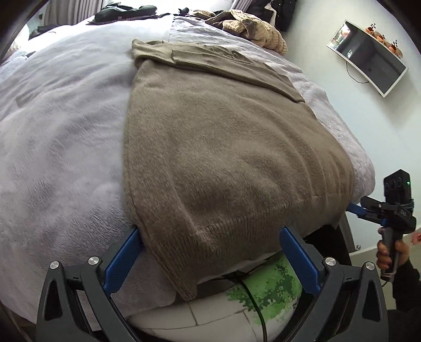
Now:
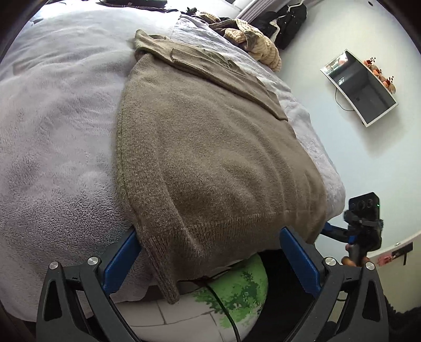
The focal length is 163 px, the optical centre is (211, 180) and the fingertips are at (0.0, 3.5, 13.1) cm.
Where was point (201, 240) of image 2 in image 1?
[223, 239]
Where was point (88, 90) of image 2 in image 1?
[94, 107]
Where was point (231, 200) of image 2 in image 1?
[252, 193]
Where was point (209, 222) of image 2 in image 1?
[231, 219]
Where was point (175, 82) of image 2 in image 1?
[181, 82]
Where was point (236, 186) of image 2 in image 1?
[257, 177]
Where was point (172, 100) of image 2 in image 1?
[180, 99]
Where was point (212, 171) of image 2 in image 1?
[230, 165]
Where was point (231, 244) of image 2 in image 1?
[258, 239]
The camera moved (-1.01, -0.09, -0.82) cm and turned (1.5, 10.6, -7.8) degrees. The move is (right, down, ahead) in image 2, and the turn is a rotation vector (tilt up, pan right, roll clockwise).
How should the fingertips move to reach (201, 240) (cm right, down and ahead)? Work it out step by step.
In image 1: (223, 239)
Lens distortion: too large to triangulate
Depth by eye ≈ 12.9 cm
Right of the camera ≈ -0.9 cm
Down from the camera ≈ 5.0 cm
Offset = (right, down, depth) - fingertips = (-0.9, 5.0, 12.9) - (0.0, 3.5, 13.1) = (-0.9, 1.5, -0.2) cm
Would the fingertips close on that exact spot? maybe
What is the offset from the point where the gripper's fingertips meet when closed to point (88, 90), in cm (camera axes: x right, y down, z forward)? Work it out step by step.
In image 1: (94, 107)
Lens distortion: too large to triangulate
Depth by eye ≈ 12.5 cm
Right of the camera ≈ -14.1 cm
Down from the camera ≈ -10.2 cm
Offset = (right, down, depth) - fingertips = (-14.1, -10.2, 12.5) - (0.0, 3.5, 13.1) = (-14.1, -13.7, -0.6) cm
Would the fingertips close on that exact spot? no
